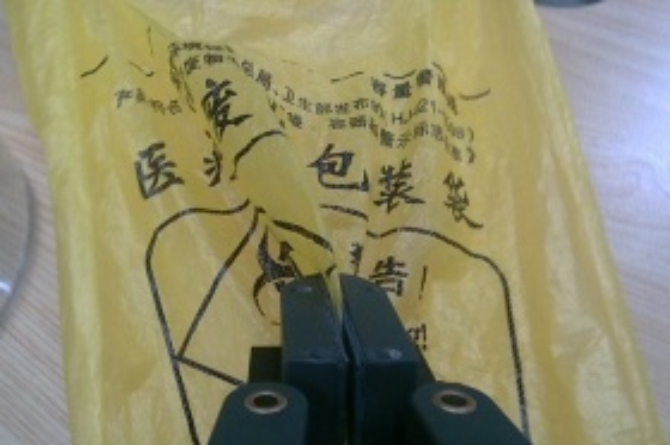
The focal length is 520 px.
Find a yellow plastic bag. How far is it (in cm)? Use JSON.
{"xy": [288, 161], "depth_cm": 14.3}
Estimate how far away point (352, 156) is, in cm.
16.6
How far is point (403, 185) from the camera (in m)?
0.157
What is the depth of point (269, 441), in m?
0.063
